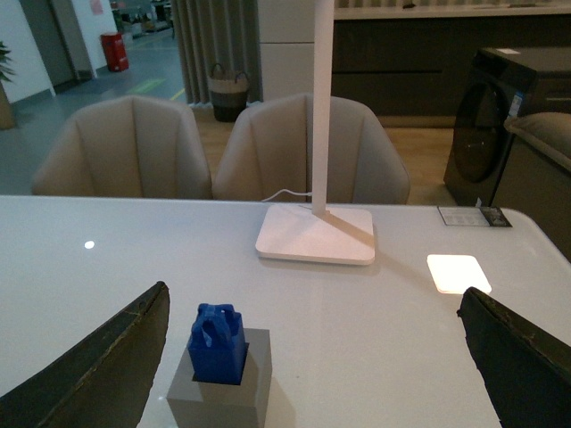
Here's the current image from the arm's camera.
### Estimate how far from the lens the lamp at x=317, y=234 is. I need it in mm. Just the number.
674

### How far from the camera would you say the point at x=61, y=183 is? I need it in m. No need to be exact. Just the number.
0.90

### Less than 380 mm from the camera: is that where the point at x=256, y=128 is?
no

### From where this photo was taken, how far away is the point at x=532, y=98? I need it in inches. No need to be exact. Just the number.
57

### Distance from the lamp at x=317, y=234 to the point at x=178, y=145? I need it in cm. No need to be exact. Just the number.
48

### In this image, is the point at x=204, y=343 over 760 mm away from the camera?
no

